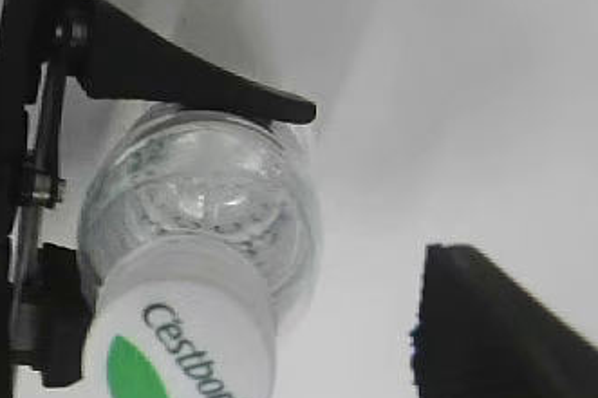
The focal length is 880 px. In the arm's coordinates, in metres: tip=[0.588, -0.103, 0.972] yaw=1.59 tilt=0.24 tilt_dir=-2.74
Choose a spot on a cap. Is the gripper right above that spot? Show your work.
Cap: pixel (181, 364)
Going straight down, the gripper lands at: (232, 245)
Gap right in the image ≈ -0.007 m
Gap up in the image ≈ -0.017 m
Image right, in the arm's axes = (cos(yaw), sin(yaw)) = (cos(1.59), sin(1.59)) = (-0.019, 1.000)
Image up, in the arm's axes = (-sin(yaw), cos(yaw)) = (-1.000, -0.019)
Move = gap right × image right + gap up × image up = -0.007 × (-0.019, 1.000) + (-0.017) × (-1.000, -0.019) = (0.017, -0.007) m
Goal = tip + move = (0.588, -0.103) + (0.017, -0.007) = (0.605, -0.110) m
Distance to move = √(0.017² + (-0.007)²) = 0.018 m
Lined up (within 0.02 m)? 0.018 < 0.02, so yes
